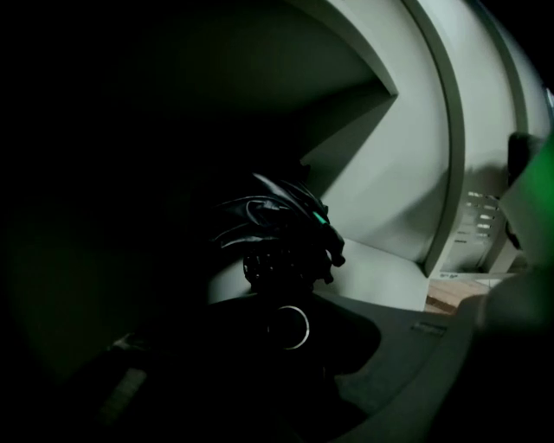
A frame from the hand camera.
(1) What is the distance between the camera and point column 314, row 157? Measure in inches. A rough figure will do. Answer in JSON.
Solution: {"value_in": 7}
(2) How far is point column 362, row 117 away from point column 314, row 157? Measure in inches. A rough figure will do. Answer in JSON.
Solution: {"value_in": 3}
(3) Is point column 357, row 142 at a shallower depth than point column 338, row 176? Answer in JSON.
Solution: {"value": true}
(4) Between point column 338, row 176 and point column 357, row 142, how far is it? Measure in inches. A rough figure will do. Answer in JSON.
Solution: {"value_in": 2}
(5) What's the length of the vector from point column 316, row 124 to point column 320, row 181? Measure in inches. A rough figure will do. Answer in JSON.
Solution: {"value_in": 3}
